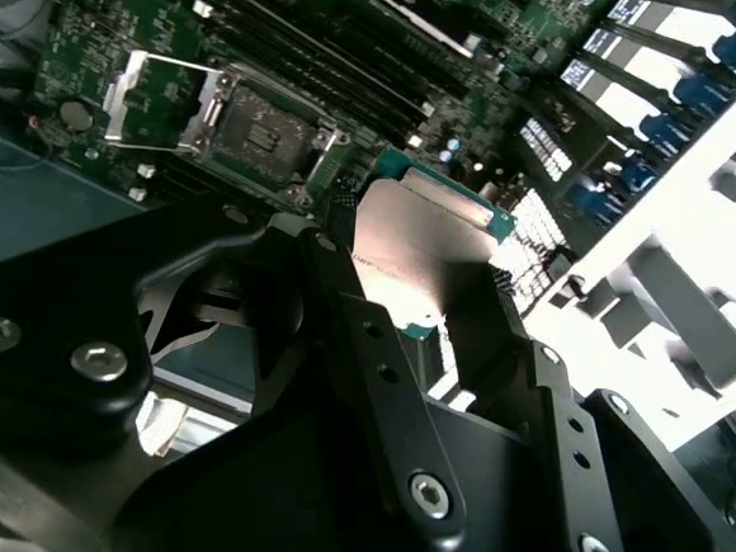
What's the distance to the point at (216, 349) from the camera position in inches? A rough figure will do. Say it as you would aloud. twelve inches
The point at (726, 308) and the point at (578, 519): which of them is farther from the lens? the point at (726, 308)
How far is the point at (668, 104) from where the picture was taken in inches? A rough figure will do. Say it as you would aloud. nine inches
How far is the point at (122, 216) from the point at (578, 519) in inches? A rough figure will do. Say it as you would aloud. fourteen inches
